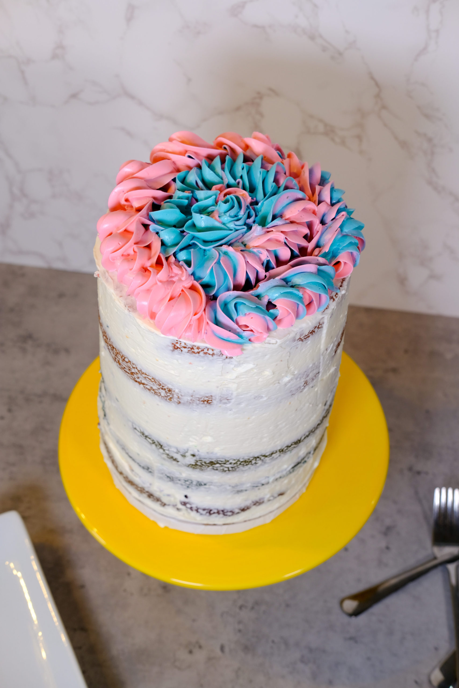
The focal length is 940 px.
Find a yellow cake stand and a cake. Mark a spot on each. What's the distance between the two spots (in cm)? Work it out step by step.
Yellow cake stand: pixel (254, 546), depth ≈ 68.1 cm
Cake: pixel (220, 327), depth ≈ 55.9 cm
Difference across the image ≈ 15.9 cm
Depth difference = 68.1 − 55.9 = 12.2 cm
Distance = √(difference across the image² + depth difference²) = √(15.9² + 12.2²) = 20.0 cm
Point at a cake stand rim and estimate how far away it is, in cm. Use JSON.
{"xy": [198, 538], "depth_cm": 68.4}
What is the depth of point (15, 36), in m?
0.890
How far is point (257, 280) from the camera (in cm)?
58.6
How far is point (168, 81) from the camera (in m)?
0.900
